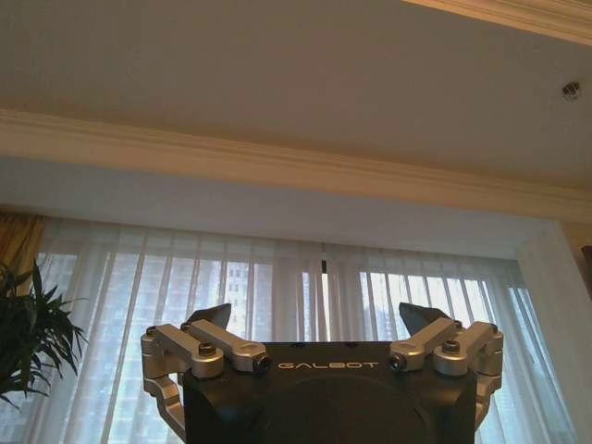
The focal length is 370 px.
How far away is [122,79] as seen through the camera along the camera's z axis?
1573 mm

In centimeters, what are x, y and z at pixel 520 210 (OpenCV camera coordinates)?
(136.4, -9.0, 218.6)

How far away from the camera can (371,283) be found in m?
2.771

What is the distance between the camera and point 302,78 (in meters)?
1.574

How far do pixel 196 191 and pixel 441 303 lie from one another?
6.470 feet

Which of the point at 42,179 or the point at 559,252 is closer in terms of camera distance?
the point at 42,179

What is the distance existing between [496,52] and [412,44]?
0.350m

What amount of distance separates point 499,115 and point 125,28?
1696 mm

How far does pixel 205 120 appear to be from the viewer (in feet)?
5.927

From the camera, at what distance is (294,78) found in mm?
1574

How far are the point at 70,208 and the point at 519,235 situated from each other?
2.839m

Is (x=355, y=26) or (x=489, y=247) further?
(x=489, y=247)

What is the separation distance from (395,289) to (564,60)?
1.782 m

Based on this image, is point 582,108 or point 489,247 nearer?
point 582,108

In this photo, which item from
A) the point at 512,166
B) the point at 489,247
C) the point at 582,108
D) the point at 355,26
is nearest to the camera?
the point at 355,26

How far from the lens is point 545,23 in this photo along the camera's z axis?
4.562 feet

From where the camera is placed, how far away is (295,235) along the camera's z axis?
2.468m

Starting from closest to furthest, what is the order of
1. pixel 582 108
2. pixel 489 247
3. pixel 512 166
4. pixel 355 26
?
1. pixel 355 26
2. pixel 582 108
3. pixel 512 166
4. pixel 489 247

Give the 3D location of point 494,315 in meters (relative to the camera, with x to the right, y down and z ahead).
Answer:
(1.556, 0.708, 2.817)

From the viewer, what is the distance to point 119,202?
2.068 meters

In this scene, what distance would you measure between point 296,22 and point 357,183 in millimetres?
917

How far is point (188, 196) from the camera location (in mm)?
2016

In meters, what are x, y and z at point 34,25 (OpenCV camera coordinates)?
(-0.967, -0.743, 1.352)
